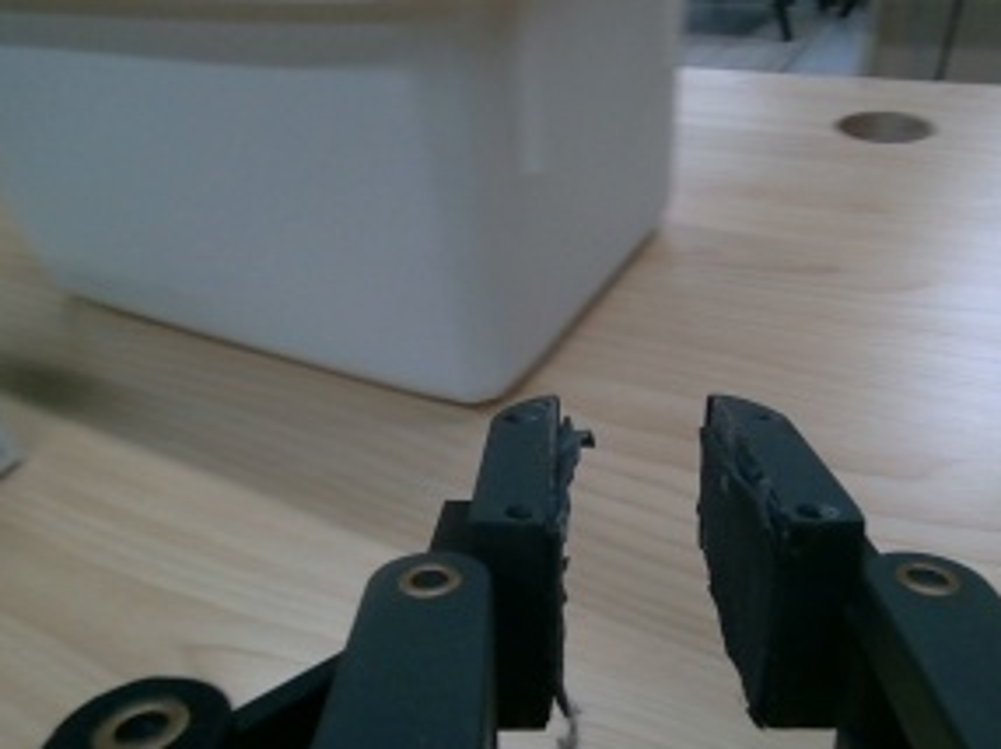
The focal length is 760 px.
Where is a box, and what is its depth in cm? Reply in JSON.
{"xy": [306, 180], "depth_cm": 20.1}
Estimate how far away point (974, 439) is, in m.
0.211
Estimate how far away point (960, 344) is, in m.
0.246
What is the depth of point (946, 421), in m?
0.217
